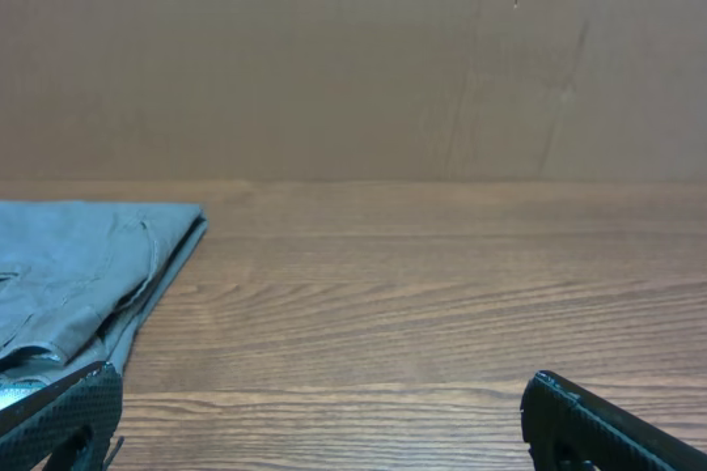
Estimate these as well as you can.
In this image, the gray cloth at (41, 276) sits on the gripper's left.
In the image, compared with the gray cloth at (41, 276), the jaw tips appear lower.
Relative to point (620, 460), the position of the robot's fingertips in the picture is higher.
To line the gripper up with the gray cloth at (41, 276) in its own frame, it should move 23.1 cm to the left and 10.8 cm down.
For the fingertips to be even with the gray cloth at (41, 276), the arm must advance 22.2 cm.
